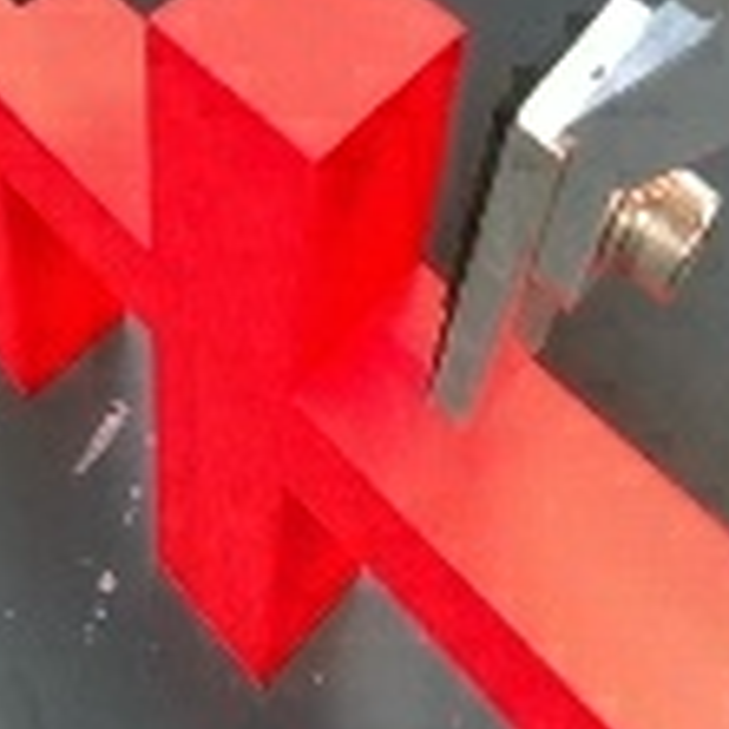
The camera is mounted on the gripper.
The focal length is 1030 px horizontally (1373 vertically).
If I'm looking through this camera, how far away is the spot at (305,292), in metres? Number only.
0.14
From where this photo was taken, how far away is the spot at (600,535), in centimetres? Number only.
14
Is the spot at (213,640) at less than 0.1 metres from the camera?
no
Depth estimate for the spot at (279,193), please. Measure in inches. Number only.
5
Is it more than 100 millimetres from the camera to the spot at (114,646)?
yes
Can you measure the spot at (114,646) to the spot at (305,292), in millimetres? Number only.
88
